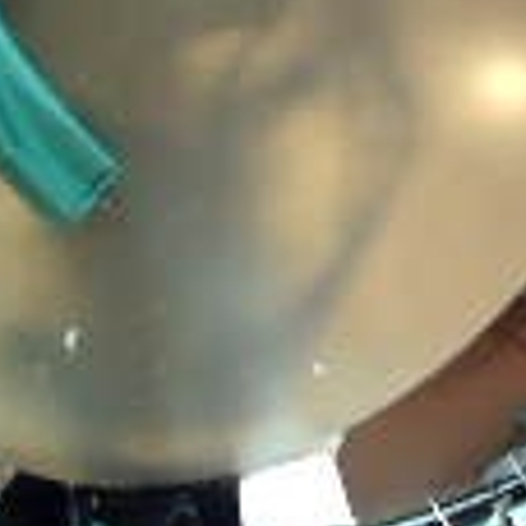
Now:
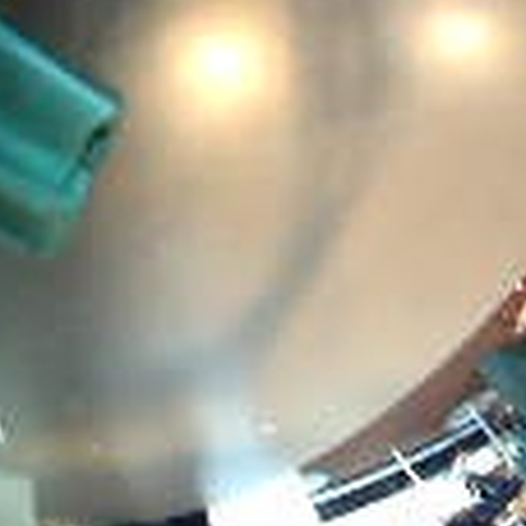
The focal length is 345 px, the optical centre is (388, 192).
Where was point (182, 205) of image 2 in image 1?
[292, 137]
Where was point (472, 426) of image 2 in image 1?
[514, 481]
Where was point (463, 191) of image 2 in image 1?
[483, 158]
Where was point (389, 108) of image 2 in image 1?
[426, 87]
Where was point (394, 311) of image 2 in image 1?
[431, 258]
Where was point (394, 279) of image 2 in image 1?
[431, 225]
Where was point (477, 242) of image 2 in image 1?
[498, 207]
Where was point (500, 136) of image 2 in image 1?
[509, 117]
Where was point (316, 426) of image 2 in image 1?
[358, 377]
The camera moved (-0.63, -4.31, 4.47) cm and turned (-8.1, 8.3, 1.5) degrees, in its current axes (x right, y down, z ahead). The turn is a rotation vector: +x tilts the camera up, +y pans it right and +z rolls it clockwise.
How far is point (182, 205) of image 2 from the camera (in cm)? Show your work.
Same point in image 1: (292, 137)
Lens distortion: too large to triangulate
Depth by eye ≈ 8.1 cm
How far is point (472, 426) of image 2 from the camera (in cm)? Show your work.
Same point in image 1: (514, 481)
Lens distortion: too large to triangulate
Depth by eye ≈ 286.7 cm
